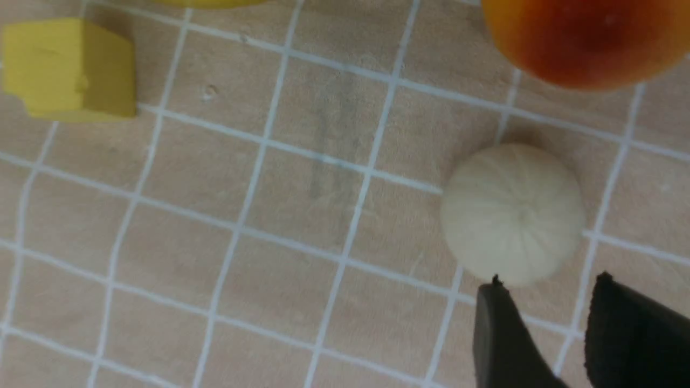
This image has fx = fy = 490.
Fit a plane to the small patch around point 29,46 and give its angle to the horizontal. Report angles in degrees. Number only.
5
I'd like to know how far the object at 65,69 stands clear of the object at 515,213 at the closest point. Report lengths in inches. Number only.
5.8
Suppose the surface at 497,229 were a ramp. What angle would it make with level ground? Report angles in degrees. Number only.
36
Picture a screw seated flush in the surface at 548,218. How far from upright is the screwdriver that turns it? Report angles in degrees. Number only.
31
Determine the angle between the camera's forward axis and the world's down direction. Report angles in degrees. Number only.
9
